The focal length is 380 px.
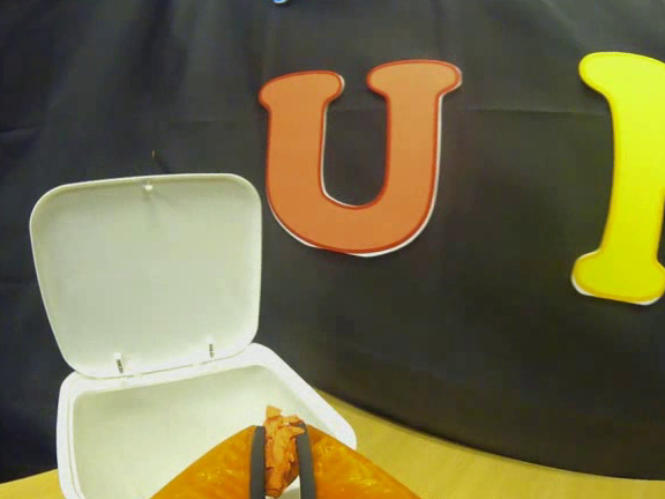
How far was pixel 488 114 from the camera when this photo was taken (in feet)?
1.200

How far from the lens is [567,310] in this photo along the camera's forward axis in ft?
1.134

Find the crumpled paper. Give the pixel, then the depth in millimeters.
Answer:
(279,447), 112 millimeters

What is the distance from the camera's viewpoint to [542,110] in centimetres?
33.0

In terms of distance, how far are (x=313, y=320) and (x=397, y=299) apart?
144mm

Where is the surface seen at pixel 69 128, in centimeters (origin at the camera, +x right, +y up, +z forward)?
(-54.8, 30.5, 60.5)

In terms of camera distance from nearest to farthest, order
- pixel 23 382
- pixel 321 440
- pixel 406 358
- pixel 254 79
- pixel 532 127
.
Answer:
1. pixel 321 440
2. pixel 532 127
3. pixel 406 358
4. pixel 254 79
5. pixel 23 382

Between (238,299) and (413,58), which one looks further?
(413,58)

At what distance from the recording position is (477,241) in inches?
15.65

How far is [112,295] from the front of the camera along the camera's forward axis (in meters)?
0.255

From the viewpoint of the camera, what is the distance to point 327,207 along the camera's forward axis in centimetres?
49.5

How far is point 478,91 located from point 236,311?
379 millimetres

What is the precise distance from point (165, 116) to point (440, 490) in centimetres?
81.0

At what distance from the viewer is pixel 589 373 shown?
13.21 inches

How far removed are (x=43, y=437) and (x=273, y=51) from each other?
1314 mm

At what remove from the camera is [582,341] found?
33.8 centimetres

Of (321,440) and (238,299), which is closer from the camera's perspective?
(321,440)

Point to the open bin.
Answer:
(143, 434)

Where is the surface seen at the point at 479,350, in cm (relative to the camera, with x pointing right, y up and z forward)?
(18.4, -13.7, 41.5)
